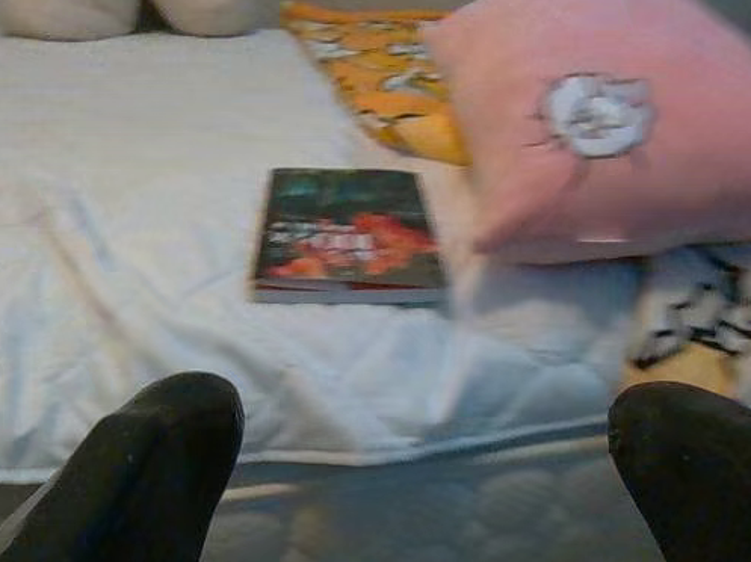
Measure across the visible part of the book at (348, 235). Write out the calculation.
Real span ~ 13.9 cm
Edge pixels: (260, 235), (434, 235)
Span in the image = 434 - 260 = 174 px
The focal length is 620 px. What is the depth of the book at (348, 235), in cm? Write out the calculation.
Depth = focal length * real span / span in the image = 620 * 13.9 / 174 = 49.5 cm
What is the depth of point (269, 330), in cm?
41.3
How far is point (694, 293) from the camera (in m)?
0.462
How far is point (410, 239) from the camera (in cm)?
49.3
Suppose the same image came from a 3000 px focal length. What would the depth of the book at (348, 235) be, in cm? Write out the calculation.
Depth = focal length * real span / span in the image = 3000 * 13.9 / 174 = 239.7 cm
